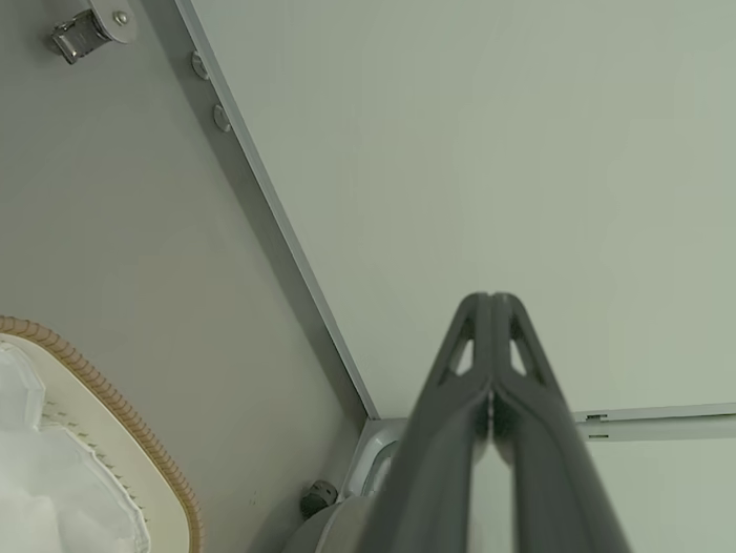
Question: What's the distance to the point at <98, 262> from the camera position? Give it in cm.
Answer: 60cm

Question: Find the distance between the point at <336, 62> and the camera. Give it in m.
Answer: 0.63m

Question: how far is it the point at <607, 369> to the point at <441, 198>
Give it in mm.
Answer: 388mm

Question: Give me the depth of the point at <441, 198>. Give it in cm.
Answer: 68cm

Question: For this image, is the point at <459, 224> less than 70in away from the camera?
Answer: yes

